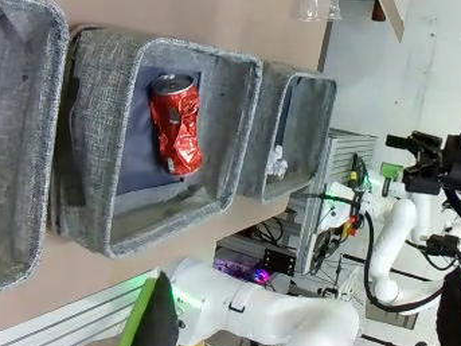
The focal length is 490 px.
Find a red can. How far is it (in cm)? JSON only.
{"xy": [175, 100], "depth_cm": 55.0}
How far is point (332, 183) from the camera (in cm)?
209.5
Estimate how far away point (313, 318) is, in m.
0.899
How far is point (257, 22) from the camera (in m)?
0.787
